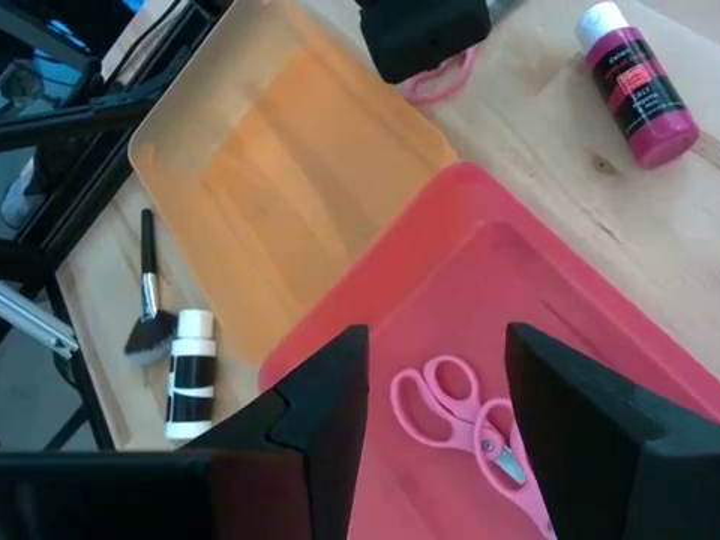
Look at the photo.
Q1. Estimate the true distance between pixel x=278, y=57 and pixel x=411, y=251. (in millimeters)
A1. Around 271 millimeters, point to point.

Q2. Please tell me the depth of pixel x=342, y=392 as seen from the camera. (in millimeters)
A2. Around 74 millimeters.

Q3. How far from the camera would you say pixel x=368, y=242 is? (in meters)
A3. Approximately 0.361 meters.

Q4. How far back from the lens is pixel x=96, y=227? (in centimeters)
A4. It's about 55.7 centimeters away.

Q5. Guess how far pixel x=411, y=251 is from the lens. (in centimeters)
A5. It's roughly 29.6 centimeters from the lens.

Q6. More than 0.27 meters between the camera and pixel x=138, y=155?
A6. yes

